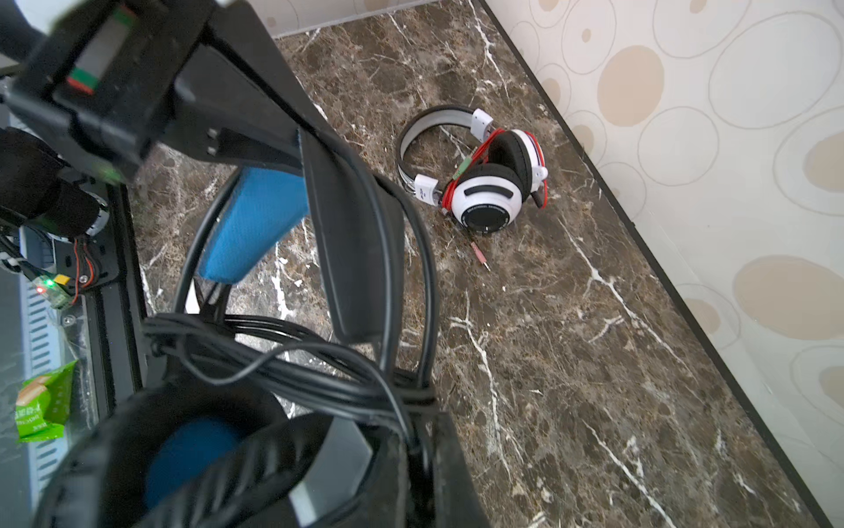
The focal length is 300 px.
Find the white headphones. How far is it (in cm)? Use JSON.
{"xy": [502, 174], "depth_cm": 37.9}
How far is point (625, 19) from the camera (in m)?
0.426
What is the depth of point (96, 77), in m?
0.091
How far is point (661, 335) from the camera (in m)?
0.435
